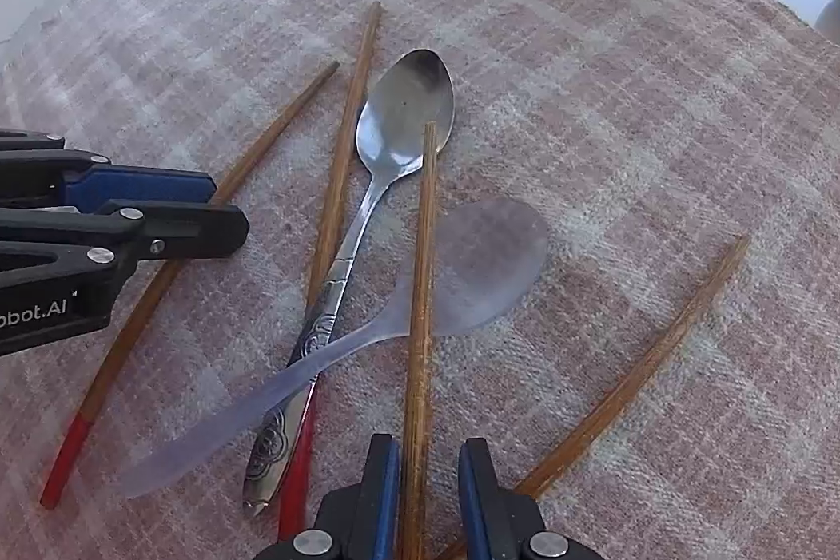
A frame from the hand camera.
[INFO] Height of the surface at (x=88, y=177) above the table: 4.9 centimeters
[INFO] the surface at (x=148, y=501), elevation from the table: 0.0 centimeters
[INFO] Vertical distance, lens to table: 13.8 centimeters
